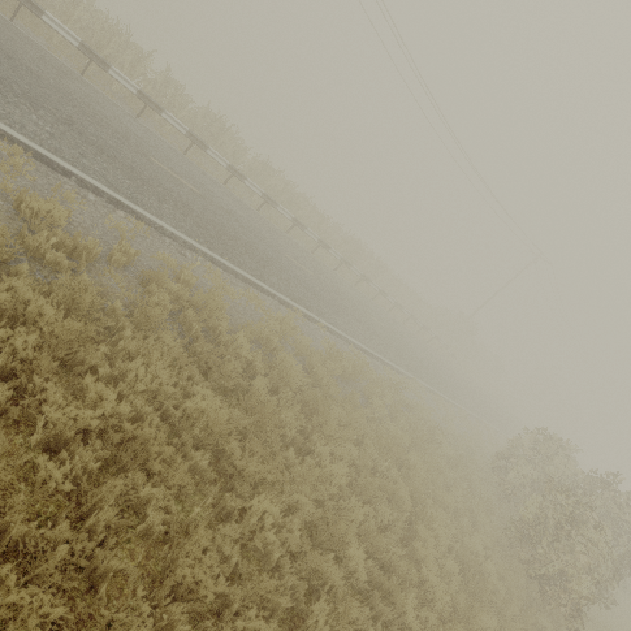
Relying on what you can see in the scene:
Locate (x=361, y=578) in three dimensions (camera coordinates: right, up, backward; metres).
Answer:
(0.64, -3.74, -5.90)

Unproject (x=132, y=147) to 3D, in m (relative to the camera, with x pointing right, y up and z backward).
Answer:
(-5.03, 4.59, -11.34)

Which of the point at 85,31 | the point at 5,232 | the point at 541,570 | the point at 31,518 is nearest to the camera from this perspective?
the point at 31,518

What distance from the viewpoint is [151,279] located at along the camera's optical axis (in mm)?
7127

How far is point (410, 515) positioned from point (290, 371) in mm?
4068

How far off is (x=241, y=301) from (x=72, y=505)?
6939 millimetres

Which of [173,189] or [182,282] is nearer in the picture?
[182,282]

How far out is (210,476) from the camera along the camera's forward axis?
538 cm

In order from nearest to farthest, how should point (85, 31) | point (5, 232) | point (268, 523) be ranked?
point (268, 523), point (5, 232), point (85, 31)

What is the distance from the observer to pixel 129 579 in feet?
12.6

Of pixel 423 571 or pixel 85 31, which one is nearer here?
pixel 423 571

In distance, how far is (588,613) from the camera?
13493mm

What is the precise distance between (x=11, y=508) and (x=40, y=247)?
12.4 feet

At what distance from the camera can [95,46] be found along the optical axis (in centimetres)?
1440

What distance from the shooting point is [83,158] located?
28.7 ft

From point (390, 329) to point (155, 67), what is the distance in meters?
27.9

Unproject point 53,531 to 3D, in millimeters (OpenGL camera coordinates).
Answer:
(-2164, -1788, -3377)

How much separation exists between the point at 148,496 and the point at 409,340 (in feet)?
68.8

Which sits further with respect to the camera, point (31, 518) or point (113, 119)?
point (113, 119)

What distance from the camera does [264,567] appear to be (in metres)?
5.13
